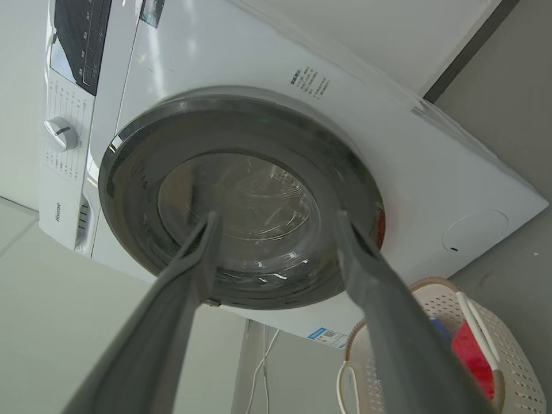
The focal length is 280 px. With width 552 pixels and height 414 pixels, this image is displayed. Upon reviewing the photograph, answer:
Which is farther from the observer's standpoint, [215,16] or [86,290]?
[86,290]

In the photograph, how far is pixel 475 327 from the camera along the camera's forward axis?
377 millimetres

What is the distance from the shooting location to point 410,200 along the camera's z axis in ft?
1.59

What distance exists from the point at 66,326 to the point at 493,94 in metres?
1.63

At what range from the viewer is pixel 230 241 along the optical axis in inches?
24.02

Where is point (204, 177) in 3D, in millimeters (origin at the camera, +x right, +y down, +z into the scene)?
(-129, -53, 504)

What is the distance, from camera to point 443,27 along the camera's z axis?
813 millimetres

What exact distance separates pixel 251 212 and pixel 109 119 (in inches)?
11.22

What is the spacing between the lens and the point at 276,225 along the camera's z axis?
577mm

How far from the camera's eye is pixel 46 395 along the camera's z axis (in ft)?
3.00

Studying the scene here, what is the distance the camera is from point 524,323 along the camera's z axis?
1.530 ft

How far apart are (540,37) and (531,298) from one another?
0.63 metres

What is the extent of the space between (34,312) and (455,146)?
4.791ft

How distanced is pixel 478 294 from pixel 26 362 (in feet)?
4.52

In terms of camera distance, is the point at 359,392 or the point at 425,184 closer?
the point at 425,184

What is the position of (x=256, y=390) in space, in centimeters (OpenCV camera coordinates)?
(-9.2, 83.7, 128.8)

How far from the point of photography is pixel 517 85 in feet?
2.19

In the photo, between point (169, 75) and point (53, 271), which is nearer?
point (169, 75)

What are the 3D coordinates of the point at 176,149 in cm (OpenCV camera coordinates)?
(-14.4, -8.4, 40.9)

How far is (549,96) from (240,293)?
31.12 inches

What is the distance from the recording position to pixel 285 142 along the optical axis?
1.238ft

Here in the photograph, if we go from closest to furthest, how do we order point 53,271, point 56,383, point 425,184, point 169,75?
point 169,75, point 425,184, point 56,383, point 53,271

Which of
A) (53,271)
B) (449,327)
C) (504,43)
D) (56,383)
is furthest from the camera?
(53,271)
